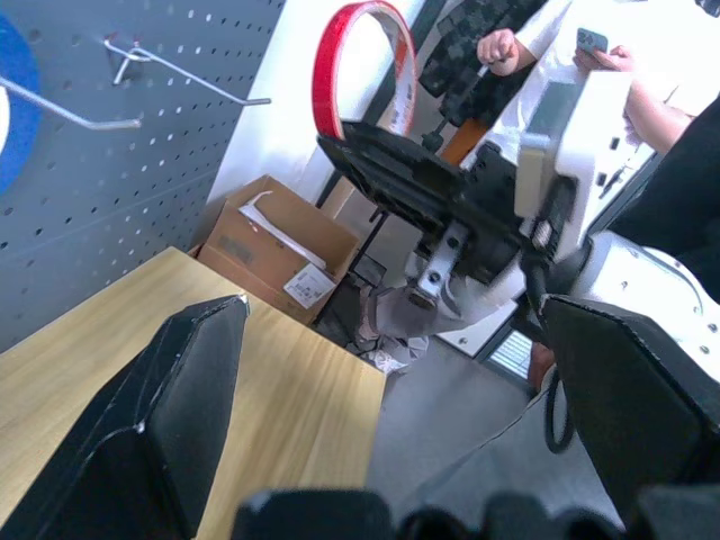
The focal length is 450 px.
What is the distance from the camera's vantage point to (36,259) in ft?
0.963

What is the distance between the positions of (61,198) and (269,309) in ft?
0.845

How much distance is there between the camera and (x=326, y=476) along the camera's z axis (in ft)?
1.223

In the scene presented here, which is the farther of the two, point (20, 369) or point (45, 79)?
point (20, 369)

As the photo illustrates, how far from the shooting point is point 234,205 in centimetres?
90.5

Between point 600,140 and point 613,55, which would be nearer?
point 600,140

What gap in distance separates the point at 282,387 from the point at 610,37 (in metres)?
1.010

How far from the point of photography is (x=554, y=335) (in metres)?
0.104

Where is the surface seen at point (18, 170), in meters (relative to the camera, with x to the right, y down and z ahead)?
(-0.177, -0.053, 0.226)

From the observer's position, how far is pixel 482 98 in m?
1.152

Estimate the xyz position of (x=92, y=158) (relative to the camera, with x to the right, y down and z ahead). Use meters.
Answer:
(-0.177, -0.075, 0.290)

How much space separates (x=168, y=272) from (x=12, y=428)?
21.3 cm

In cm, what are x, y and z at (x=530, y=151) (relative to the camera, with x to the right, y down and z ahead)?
(5.8, -4.1, 15.0)

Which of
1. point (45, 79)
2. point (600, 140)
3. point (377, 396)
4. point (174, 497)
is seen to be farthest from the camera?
point (377, 396)

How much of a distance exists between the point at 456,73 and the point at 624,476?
1.228 m

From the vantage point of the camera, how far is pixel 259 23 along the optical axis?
0.398 m

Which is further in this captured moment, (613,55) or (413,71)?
(613,55)

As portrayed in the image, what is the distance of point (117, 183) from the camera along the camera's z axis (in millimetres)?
335

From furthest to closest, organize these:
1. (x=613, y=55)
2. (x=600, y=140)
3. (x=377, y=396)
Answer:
1. (x=613, y=55)
2. (x=377, y=396)
3. (x=600, y=140)

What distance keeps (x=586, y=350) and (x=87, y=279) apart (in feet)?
1.298

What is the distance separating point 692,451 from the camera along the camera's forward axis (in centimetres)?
6.1

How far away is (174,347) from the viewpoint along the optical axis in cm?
7.2

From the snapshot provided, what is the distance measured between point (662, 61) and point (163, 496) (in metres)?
1.193
